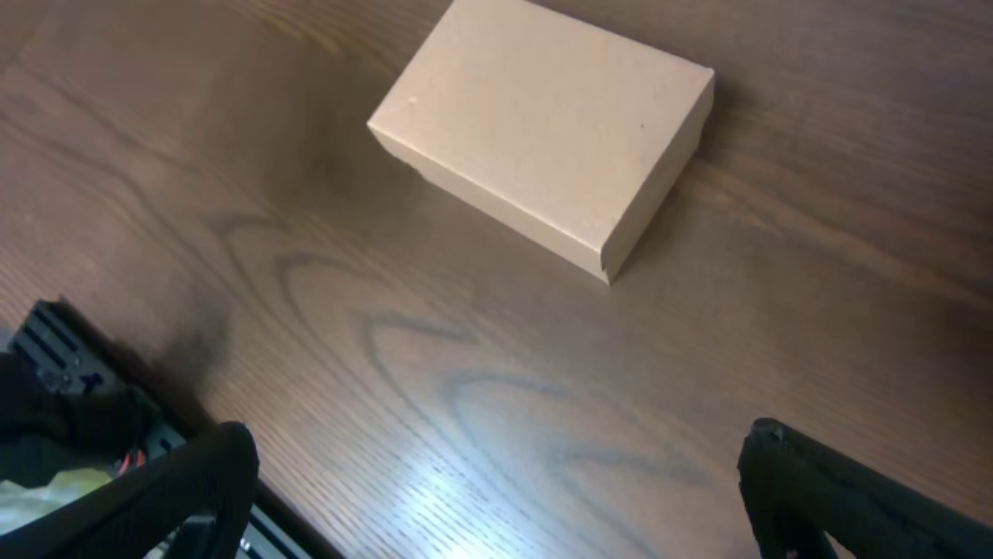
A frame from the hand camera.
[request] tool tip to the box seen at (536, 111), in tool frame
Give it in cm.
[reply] right 2.7 cm / up 3.3 cm / forward 27.3 cm
